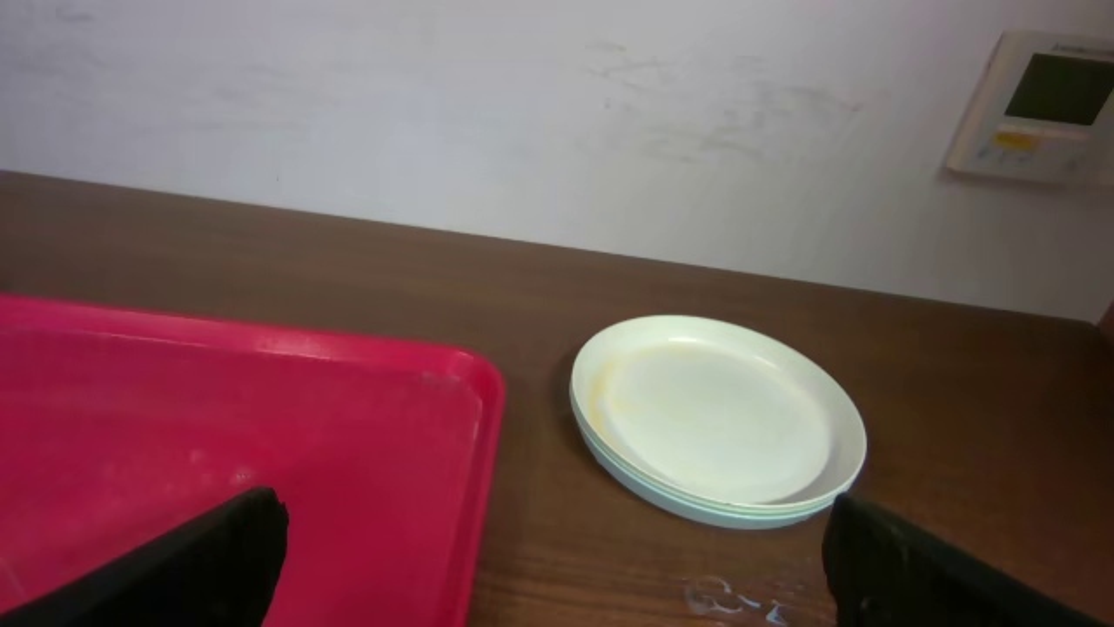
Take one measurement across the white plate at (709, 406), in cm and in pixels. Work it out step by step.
Real size ≈ 18.5 cm
Opposite edges: (576, 360), (859, 468)
Size in pixels = √((859 − 576)² + (468 − 360)²) = 303 px
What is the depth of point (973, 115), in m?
0.54
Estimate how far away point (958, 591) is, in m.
0.06
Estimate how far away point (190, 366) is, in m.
0.37
